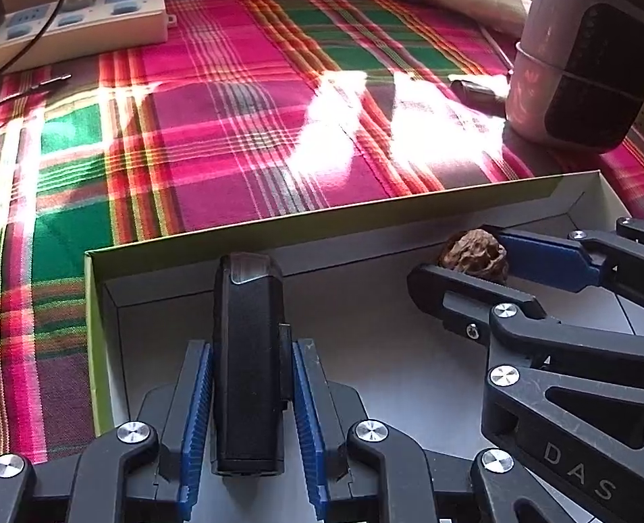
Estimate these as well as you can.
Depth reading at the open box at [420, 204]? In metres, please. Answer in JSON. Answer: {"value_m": 0.150}
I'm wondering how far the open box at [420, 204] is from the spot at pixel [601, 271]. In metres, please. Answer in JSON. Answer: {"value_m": 0.074}
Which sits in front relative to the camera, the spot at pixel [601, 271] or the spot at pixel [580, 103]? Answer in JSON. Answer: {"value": "spot at pixel [601, 271]"}
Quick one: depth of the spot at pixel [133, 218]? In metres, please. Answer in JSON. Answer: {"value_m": 0.159}
